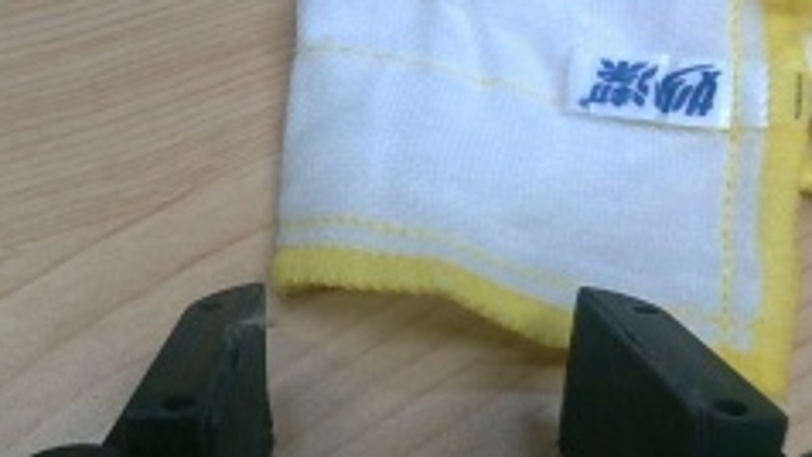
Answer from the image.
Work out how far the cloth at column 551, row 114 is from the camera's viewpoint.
Close to 0.127 m.
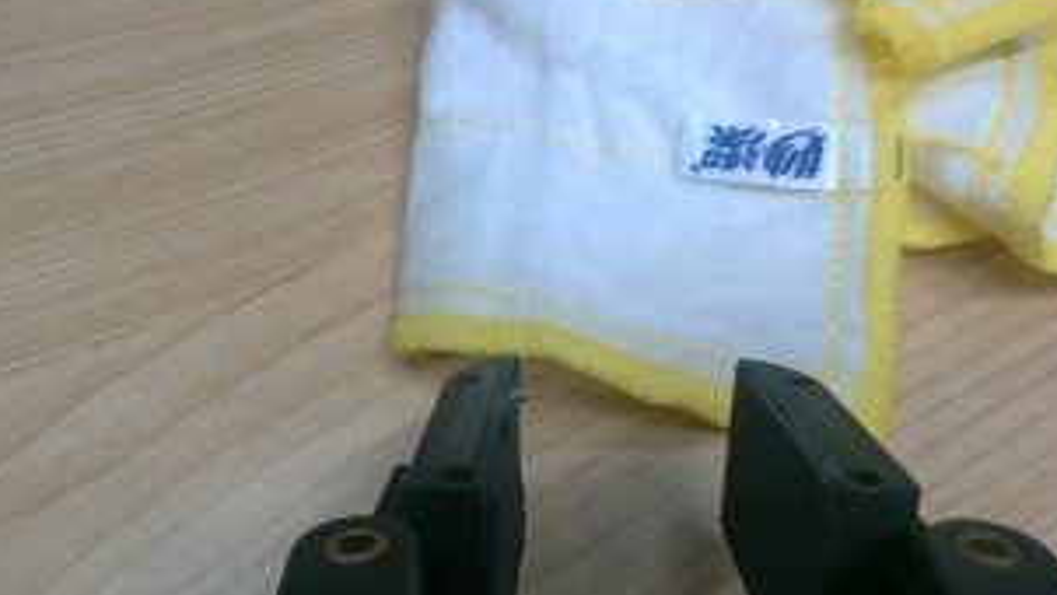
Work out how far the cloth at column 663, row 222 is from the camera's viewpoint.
Close to 0.131 m.
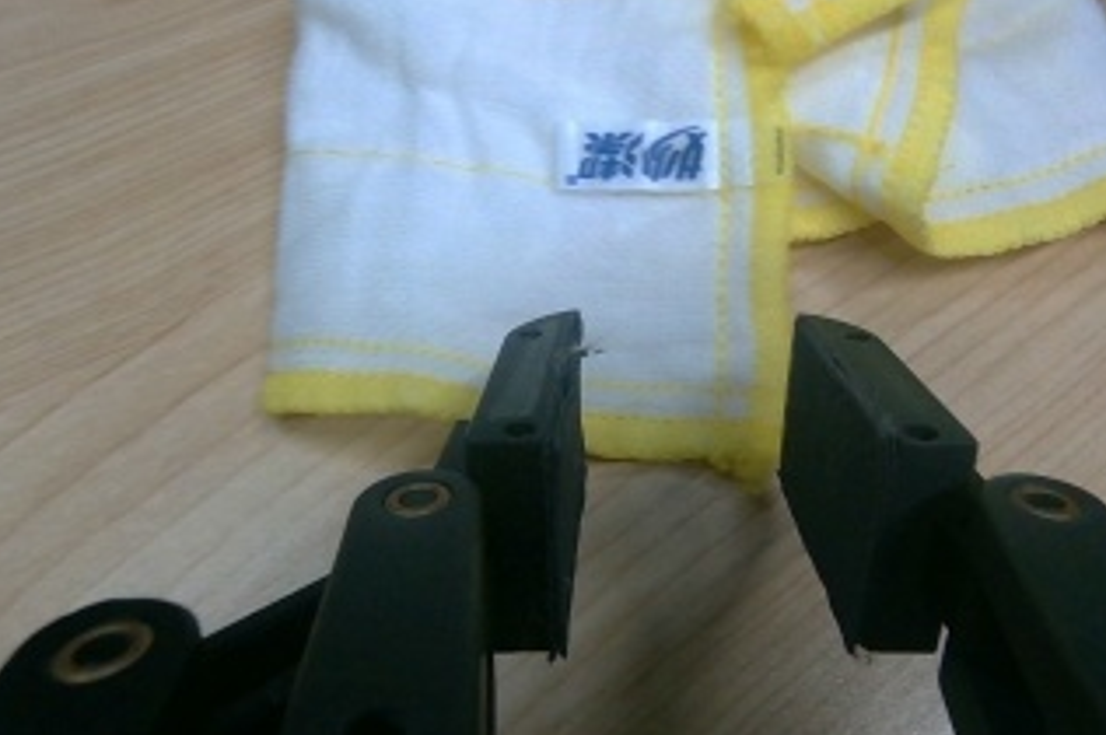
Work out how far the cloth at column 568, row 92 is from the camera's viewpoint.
Close to 0.136 m.
